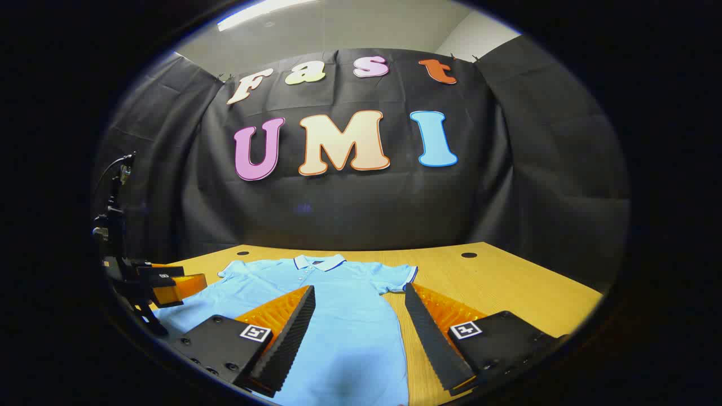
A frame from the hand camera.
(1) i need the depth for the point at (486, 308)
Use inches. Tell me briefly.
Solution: Estimated at 8.1 in.
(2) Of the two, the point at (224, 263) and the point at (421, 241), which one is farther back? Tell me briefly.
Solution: The point at (421, 241), I'd say.
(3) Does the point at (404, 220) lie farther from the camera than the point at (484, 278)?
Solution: Yes.
